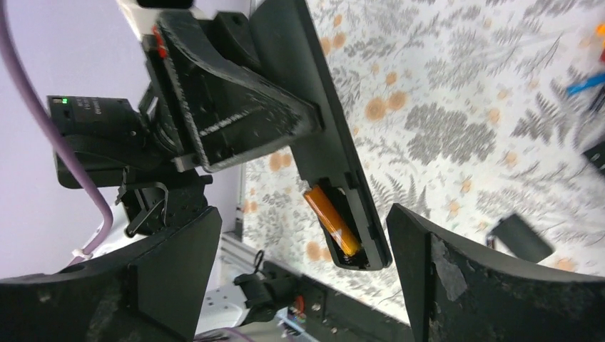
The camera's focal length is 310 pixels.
### Judging by depth only, is the surface at (424, 306) nearer to the viewer than the surface at (215, 265)?
yes

### Which one's nearer, the surface at (344, 80) or the surface at (499, 117)?
the surface at (499, 117)

### Next, the distance between the surface at (215, 265) and the surface at (46, 291).
approx. 90.6 centimeters

### Depth of the surface at (46, 291) from the viewer?
approx. 5.1 centimeters

### i need the depth for the surface at (315, 277)
approx. 62.4 centimeters

### Q: distance between the surface at (574, 193) and the surface at (315, 277)?
approx. 44.1 centimeters

### Find the distance between the surface at (574, 193) and the camera.
approx. 33.6 centimeters

